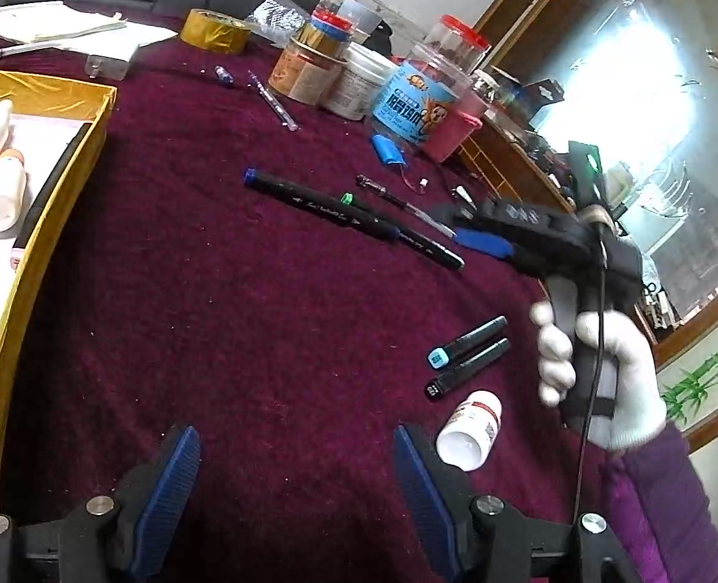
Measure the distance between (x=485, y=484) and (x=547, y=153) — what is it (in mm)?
1307

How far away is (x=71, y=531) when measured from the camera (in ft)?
0.160

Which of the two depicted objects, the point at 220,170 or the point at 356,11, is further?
the point at 356,11

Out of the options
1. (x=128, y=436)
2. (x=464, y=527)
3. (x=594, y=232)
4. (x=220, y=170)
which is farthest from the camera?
(x=220, y=170)

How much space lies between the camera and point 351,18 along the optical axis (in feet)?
1.682

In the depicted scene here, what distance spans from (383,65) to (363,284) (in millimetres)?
382

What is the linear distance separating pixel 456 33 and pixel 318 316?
1.558ft

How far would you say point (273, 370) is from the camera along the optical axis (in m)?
0.194

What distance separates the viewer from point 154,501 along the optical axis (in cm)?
6.6

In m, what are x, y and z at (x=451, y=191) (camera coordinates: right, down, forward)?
(0.146, -0.155, 0.567)

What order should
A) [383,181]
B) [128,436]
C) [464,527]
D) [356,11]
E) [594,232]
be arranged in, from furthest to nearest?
1. [356,11]
2. [383,181]
3. [594,232]
4. [128,436]
5. [464,527]

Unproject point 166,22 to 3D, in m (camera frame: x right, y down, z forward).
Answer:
(-0.302, -0.483, 0.479)

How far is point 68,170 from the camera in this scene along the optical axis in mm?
139

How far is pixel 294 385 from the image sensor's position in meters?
0.195

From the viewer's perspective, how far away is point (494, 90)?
55.3 cm

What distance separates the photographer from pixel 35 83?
173 millimetres

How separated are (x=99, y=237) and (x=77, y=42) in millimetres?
359

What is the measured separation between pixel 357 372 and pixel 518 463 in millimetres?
167

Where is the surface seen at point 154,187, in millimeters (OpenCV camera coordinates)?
(-135, -74, 226)

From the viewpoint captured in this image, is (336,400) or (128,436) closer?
(128,436)

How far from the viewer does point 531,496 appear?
0.259m

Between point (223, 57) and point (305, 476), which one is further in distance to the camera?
point (223, 57)

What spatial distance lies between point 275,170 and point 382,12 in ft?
5.565
